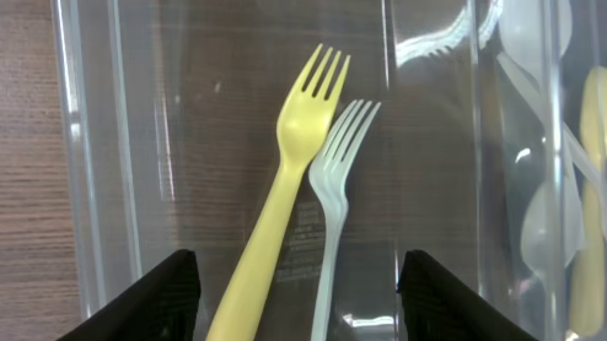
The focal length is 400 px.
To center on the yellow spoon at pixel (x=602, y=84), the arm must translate right.
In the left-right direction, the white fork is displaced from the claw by 1.6 cm to the right.
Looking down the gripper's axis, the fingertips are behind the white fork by 10.4 cm.
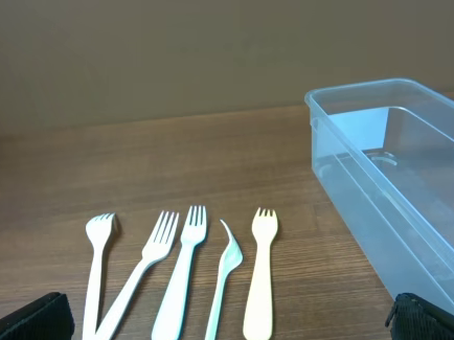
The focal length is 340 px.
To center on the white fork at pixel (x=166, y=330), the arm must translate left.
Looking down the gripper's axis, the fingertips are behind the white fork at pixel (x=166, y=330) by 12.0 cm.
